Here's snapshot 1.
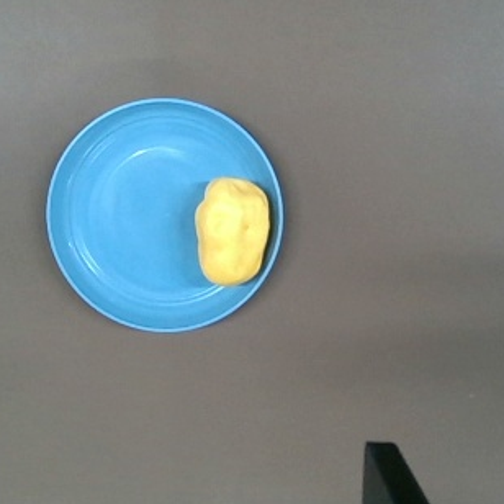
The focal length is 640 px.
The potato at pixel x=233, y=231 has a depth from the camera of 50.8 centimetres.
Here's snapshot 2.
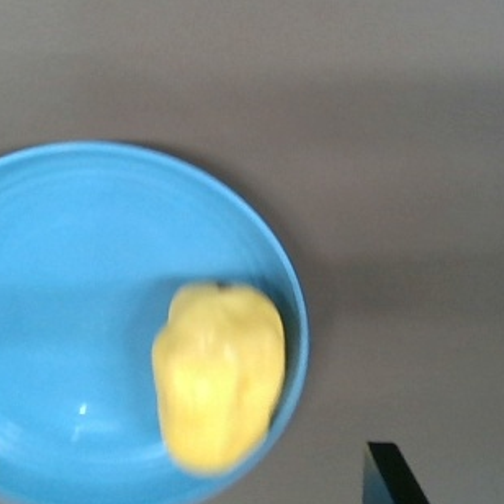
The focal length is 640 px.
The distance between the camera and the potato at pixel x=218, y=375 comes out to 27.5 centimetres.
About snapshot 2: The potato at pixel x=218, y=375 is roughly 6.0 centimetres across.
